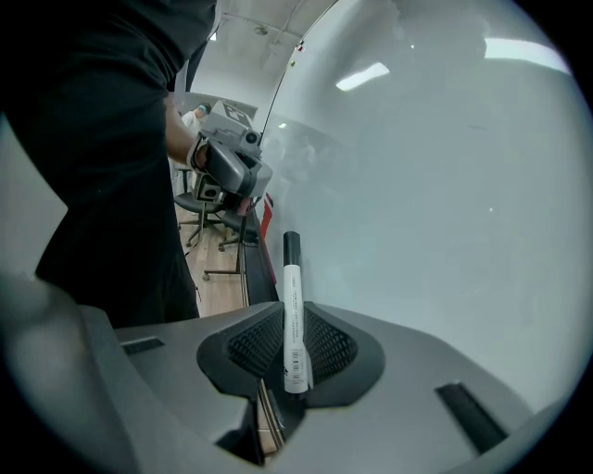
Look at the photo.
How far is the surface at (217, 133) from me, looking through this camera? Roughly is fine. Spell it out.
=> One hundred fifty-four millimetres
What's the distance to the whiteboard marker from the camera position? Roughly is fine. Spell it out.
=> One hundred ten millimetres
